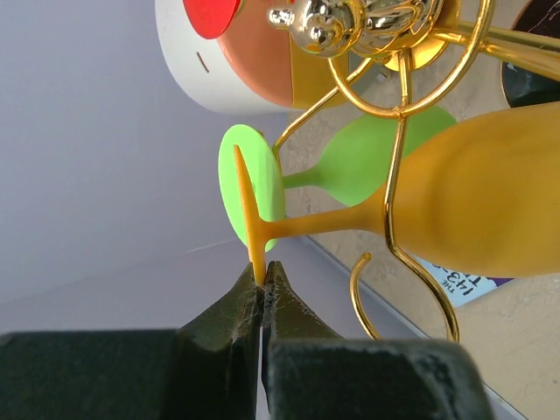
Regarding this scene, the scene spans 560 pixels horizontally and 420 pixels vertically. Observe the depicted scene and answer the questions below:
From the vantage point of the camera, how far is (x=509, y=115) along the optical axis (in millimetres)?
135

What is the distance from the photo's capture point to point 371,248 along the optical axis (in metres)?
0.56

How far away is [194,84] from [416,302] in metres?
0.43

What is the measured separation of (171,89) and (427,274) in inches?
20.58

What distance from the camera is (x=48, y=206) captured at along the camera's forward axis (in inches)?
20.15

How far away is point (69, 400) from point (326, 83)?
381 mm

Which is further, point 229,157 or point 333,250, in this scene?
point 333,250

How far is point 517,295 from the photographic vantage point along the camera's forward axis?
38.2 cm

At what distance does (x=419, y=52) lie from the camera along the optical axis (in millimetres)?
121

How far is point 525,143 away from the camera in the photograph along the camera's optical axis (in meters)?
0.12

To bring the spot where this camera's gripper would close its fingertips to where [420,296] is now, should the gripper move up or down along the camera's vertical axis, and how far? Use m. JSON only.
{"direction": "down", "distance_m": 0.097}

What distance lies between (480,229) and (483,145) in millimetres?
32

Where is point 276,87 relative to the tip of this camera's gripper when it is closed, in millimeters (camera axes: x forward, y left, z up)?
(192, -1, 151)

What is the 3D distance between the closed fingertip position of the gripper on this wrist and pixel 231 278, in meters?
0.52

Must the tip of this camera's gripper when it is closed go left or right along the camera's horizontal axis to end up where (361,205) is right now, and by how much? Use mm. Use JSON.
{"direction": "right", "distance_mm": 40}

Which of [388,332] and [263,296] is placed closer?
[263,296]

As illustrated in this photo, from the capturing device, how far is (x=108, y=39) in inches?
18.08

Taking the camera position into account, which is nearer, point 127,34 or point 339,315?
point 127,34

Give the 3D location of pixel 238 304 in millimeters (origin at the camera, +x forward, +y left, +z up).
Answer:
(96, 13, -26)

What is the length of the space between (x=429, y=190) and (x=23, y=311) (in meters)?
0.63

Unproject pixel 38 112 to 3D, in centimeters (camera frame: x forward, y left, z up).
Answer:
(45.3, 33.2, 13.5)

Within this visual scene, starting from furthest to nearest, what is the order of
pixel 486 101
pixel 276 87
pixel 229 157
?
1. pixel 486 101
2. pixel 276 87
3. pixel 229 157

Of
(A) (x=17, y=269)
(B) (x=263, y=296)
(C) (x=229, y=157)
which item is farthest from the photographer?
(A) (x=17, y=269)

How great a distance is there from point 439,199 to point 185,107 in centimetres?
51.3

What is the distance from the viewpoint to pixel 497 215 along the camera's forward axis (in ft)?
0.40

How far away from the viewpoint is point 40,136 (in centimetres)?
46.7

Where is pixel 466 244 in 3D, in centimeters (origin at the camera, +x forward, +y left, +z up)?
(12.9, -7.0, -1.2)
